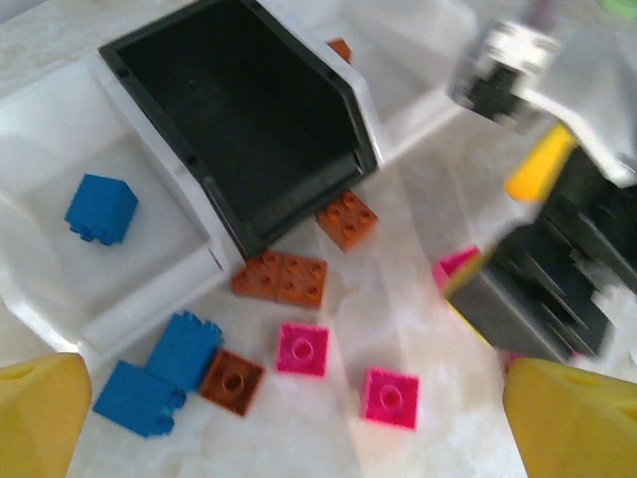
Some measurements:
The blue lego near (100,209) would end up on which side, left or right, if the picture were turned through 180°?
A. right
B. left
A.
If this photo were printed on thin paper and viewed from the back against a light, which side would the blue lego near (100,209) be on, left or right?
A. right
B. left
A.
